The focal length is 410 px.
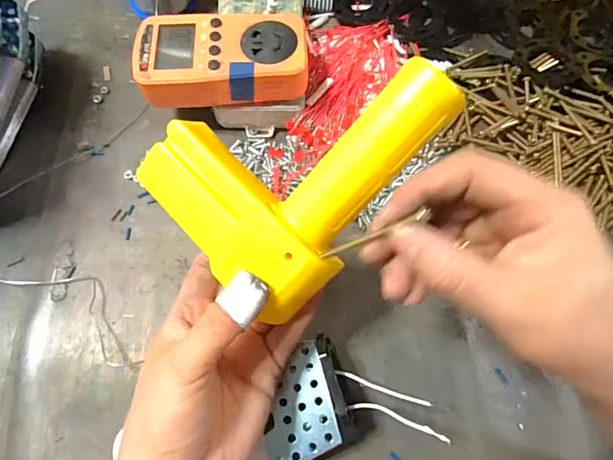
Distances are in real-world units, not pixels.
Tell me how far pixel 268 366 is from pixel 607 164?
313 mm

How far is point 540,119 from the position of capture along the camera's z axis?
34.7 centimetres

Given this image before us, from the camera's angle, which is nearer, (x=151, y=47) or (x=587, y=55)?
(x=151, y=47)

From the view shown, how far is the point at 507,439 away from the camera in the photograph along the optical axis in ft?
0.899

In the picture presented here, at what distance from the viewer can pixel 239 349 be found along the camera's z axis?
0.733ft

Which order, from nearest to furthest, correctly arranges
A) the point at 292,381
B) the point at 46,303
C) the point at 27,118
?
the point at 292,381
the point at 46,303
the point at 27,118

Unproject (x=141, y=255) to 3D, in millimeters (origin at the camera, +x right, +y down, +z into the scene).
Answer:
(-125, 19, 301)

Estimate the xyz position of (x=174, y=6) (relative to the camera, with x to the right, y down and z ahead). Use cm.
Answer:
(-12.9, -21.8, 38.4)

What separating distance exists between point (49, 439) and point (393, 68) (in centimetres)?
38.3

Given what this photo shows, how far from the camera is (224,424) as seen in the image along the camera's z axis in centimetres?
20.1

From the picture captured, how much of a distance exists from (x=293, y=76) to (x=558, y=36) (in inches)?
11.14

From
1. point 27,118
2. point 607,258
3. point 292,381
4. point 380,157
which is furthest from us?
point 27,118

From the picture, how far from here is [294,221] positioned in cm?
20.3

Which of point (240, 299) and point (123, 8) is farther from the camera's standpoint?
point (123, 8)

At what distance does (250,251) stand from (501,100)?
0.283 m

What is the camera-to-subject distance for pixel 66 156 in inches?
12.75

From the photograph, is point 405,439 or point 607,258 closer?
point 607,258

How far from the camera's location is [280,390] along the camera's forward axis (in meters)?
0.251

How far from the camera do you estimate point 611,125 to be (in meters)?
0.347

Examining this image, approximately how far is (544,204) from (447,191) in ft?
0.113

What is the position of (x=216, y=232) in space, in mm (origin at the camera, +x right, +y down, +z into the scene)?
(-47, 1, 208)

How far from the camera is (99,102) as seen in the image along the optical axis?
34.8 centimetres

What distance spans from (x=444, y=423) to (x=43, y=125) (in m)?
0.385
